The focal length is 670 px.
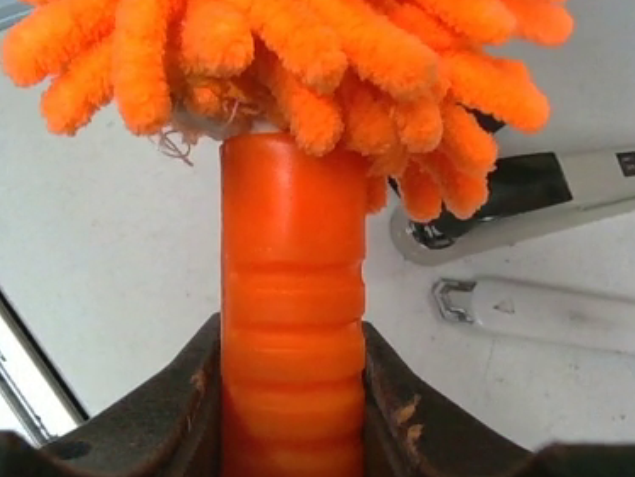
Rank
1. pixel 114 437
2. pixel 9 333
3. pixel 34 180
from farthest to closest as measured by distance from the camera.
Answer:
pixel 34 180 → pixel 9 333 → pixel 114 437

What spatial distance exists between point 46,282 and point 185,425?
0.25m

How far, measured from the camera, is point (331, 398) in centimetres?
10.5

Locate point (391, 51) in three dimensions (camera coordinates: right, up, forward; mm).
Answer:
(9, 24, 87)

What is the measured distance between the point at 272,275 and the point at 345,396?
0.02m

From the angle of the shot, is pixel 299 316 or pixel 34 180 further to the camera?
pixel 34 180

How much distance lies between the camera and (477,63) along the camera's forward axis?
102 mm

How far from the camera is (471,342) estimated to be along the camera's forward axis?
339 mm

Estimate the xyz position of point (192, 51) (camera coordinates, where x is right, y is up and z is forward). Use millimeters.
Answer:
(-16, 24, 88)

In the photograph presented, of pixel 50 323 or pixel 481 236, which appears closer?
pixel 50 323

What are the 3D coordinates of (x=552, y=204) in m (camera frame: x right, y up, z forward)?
(0.109, 0.016, 0.314)

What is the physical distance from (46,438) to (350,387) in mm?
230

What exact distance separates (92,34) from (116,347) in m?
0.23

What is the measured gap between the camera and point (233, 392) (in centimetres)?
10.6

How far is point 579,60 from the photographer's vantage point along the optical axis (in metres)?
0.41

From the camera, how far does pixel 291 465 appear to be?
0.10m

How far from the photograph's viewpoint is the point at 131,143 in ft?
1.11

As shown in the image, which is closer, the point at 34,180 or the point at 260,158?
the point at 260,158

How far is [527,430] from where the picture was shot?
0.33 m

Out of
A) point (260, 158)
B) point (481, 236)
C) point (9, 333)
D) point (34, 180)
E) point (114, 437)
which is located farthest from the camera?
point (481, 236)

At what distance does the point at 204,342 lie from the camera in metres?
0.12

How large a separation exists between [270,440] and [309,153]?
0.04 meters

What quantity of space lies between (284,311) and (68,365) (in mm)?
228
